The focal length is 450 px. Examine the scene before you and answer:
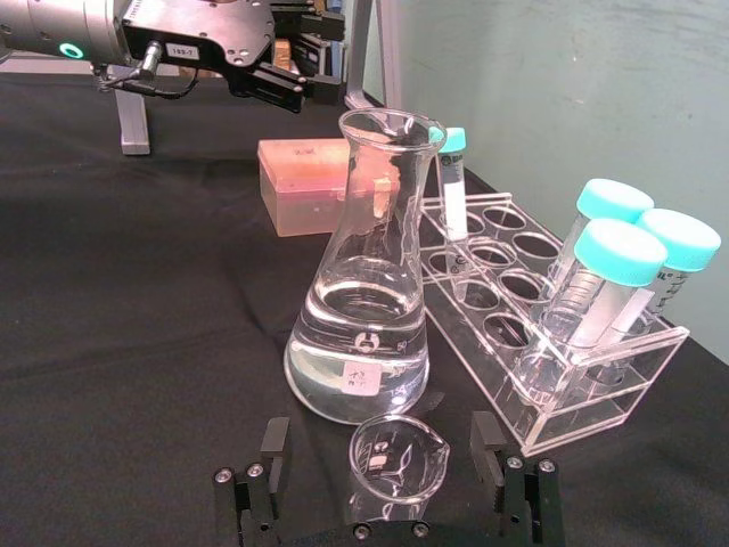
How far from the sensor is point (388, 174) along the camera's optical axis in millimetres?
175

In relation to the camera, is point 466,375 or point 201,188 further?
point 201,188

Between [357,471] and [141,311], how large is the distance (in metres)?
0.195

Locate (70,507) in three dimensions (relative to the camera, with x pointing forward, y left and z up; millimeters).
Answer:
(193, 127, -101)

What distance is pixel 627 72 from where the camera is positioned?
72.0cm

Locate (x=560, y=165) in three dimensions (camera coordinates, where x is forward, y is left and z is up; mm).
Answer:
(873, -388, 214)

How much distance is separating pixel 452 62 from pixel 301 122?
0.692m

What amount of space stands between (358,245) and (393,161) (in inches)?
1.81

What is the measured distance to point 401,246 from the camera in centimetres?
20.2

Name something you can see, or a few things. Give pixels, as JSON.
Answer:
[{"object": "beaker", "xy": [398, 456]}]

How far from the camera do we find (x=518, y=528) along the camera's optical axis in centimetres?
11.4

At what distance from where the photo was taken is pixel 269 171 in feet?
1.223

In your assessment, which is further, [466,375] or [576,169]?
[576,169]

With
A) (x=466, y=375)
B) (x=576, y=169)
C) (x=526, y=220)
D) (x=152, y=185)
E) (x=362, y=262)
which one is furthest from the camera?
(x=576, y=169)

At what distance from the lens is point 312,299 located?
22.3 centimetres

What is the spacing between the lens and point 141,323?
0.284 m

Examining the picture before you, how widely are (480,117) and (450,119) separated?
5.00 inches

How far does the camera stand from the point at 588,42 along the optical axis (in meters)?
0.775
